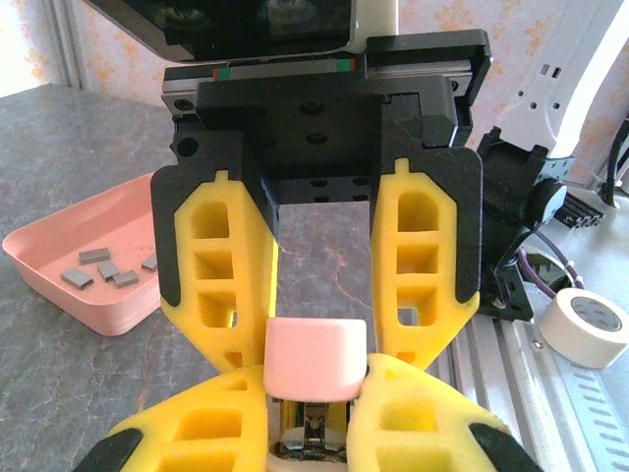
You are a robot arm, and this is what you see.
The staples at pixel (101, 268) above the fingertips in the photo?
Yes.
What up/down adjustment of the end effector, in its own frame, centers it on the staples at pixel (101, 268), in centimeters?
10.7cm down.
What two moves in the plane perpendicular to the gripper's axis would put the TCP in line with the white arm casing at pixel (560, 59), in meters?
0.203m right and 0.066m up.
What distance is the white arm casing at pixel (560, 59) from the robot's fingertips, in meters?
About 0.355m.
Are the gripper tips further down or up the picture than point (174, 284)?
Down.
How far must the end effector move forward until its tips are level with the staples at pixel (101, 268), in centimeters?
About 23.1cm.
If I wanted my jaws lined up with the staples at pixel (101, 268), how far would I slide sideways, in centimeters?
19.4cm left.
